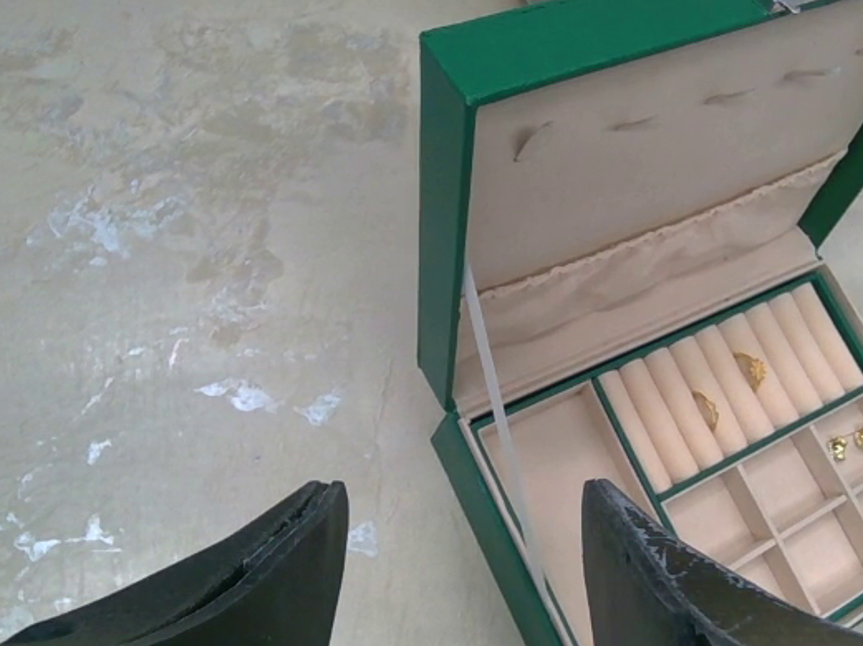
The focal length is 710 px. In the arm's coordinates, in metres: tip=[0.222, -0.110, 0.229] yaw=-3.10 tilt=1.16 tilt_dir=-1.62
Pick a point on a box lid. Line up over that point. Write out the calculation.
Box lid: pixel (631, 100)
Where the gripper would land: (394, 564)
Error right in the picture ≈ 0.059 m
Error up in the picture ≈ 0.136 m
Picture right, in the arm's axes = (cos(yaw), sin(yaw)) = (cos(-3.10), sin(-3.10)) = (-0.999, -0.042)
Picture up, in the arm's axes = (-sin(yaw), cos(yaw)) = (0.042, -0.999)
Move = error right × picture right + error up × picture up = 0.059 × (-0.999, -0.042) + 0.136 × (0.042, -0.999) = (-0.053, -0.138) m
Goal = tip + move = (0.222, -0.110) + (-0.053, -0.138) = (0.169, -0.248) m
Length of the move = √((-0.053)² + (-0.138)²) = 0.148 m
Lined up already (within 0.02 m)? 0.148 ≥ 0.02, so no
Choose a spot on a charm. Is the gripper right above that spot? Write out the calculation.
Charm: pixel (754, 370)
Where the gripper would land: (394, 564)
Error right in the picture ≈ 0.172 m
Error up in the picture ≈ 0.093 m
Picture right, in the arm's axes = (cos(yaw), sin(yaw)) = (cos(-3.10), sin(-3.10)) = (-0.999, -0.042)
Picture up, in the arm's axes = (-sin(yaw), cos(yaw)) = (0.042, -0.999)
Move = error right × picture right + error up × picture up = 0.172 × (-0.999, -0.042) + 0.093 × (0.042, -0.999) = (-0.168, -0.100) m
Goal = tip + move = (0.222, -0.110) + (-0.168, -0.100) = (0.054, -0.210) m
Length of the move = √((-0.168)² + (-0.100)²) = 0.196 m
Lined up (within 0.02 m)? 0.196 ≥ 0.02, so no
